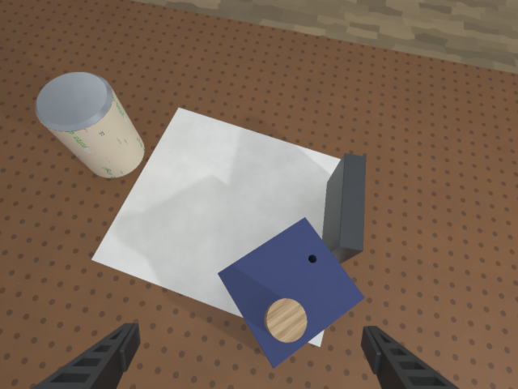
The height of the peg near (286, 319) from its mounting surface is 31 millimetres.
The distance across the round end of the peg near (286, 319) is 32 millimetres.
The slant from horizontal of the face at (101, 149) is 90°.
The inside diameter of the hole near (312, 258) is 8 millimetres.
